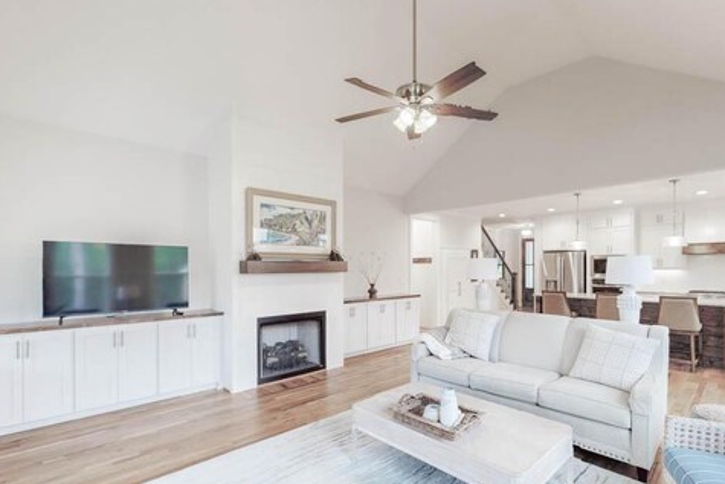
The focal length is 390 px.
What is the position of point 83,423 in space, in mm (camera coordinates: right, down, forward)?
(-2459, 1635, 3598)

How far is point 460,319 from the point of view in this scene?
3.92m

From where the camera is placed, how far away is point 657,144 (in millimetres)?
4356

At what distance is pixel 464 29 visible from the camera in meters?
4.43

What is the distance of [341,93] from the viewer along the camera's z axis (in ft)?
16.2

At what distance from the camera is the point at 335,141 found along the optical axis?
5401 mm

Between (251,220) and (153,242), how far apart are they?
3.81 feet

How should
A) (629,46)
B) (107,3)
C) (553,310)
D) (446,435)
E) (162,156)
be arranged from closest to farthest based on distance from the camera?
(446,435) < (107,3) < (629,46) < (162,156) < (553,310)

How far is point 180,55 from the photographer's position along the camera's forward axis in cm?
395

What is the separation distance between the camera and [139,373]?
157 inches

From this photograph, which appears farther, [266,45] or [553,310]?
[553,310]

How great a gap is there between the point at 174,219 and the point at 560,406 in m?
4.52

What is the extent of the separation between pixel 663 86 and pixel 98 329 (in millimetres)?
6528

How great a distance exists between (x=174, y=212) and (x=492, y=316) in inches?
152

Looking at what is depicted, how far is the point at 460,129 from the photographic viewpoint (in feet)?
21.2

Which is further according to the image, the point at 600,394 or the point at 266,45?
the point at 266,45

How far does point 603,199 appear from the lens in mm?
6564

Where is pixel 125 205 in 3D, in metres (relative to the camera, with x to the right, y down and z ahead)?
(-2.57, -0.38, 4.58)

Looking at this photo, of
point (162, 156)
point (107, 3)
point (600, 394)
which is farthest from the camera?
point (162, 156)

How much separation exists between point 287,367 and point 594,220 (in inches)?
261

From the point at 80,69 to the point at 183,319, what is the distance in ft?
8.15

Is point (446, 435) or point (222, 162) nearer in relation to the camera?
point (446, 435)

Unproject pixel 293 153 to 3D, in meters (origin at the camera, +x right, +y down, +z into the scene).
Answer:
(-0.81, -1.07, 4.98)
